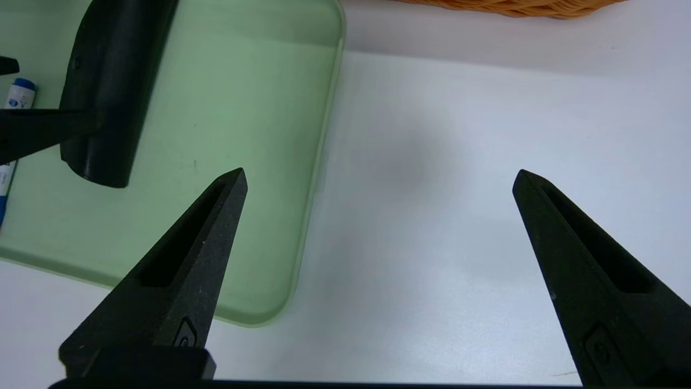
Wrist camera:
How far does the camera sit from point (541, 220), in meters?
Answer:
0.100
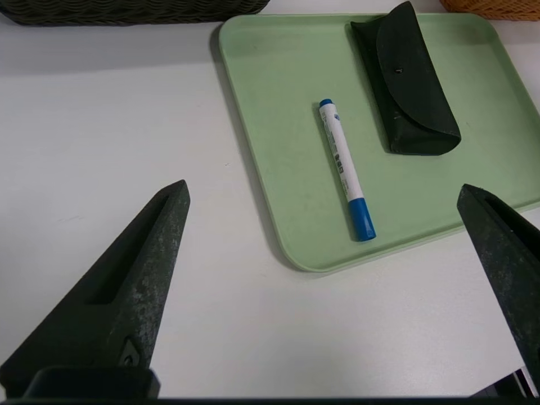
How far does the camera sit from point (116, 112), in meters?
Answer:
0.320
